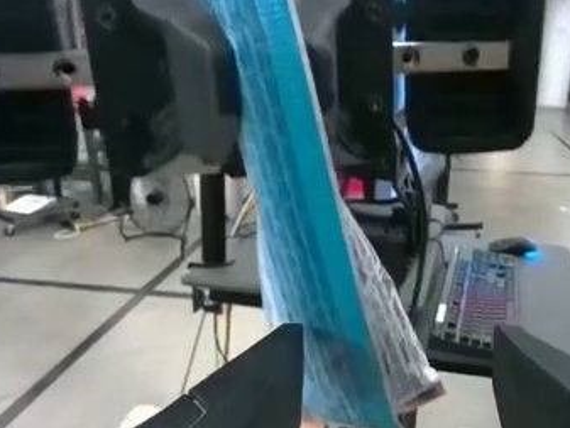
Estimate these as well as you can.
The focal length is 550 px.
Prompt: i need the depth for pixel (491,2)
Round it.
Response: 17 cm

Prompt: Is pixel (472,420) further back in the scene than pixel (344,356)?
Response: yes

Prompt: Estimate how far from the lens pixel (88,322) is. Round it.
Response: 294 cm

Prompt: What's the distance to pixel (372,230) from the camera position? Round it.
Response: 52 cm

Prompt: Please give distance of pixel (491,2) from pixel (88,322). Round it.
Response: 304 cm

